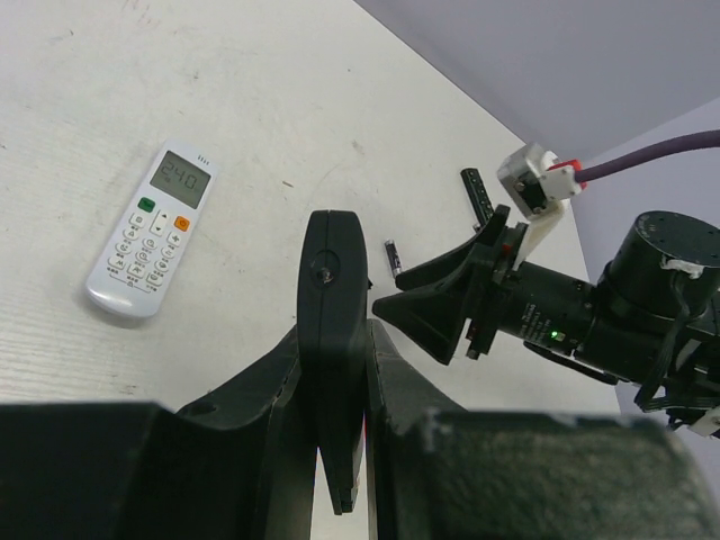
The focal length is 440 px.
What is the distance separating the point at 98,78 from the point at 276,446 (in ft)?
1.195

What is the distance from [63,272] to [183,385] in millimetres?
106

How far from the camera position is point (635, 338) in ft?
0.934

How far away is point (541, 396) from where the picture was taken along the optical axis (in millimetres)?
621

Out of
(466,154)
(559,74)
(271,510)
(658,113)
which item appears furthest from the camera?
(658,113)

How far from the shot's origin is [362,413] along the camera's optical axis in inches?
4.47

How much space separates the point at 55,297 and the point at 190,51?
0.839ft

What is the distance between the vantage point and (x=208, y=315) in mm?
333

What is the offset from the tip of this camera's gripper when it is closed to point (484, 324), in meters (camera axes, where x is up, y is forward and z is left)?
(-0.019, 0.169, -0.096)

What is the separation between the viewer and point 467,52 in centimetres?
74.7

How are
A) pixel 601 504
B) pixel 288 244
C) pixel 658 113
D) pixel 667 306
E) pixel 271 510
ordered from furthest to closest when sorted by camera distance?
pixel 658 113
pixel 288 244
pixel 667 306
pixel 271 510
pixel 601 504

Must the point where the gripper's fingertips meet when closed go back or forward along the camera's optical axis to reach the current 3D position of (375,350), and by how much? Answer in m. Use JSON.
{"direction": "back", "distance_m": 0.040}

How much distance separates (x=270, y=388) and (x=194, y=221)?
10.55 inches

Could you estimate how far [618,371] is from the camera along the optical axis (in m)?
0.296

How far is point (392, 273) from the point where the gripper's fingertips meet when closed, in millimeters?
344

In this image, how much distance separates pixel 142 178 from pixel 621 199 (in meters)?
0.927

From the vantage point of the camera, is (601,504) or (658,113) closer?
(601,504)

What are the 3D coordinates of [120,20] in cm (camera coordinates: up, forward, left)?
(21.0, 36.1, 19.6)

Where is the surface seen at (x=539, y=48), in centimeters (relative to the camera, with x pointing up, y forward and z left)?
(37.9, 73.4, -30.5)

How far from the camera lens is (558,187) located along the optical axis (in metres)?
0.257

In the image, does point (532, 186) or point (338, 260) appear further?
point (532, 186)

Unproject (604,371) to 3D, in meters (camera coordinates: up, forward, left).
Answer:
(-0.068, 0.306, -0.172)

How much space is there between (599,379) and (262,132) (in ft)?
1.184

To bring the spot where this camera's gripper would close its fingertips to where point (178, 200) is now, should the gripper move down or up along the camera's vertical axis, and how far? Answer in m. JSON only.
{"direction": "up", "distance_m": 0.071}

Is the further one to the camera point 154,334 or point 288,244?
point 288,244

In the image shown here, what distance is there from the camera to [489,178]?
732 millimetres

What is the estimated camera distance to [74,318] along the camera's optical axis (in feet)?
0.897
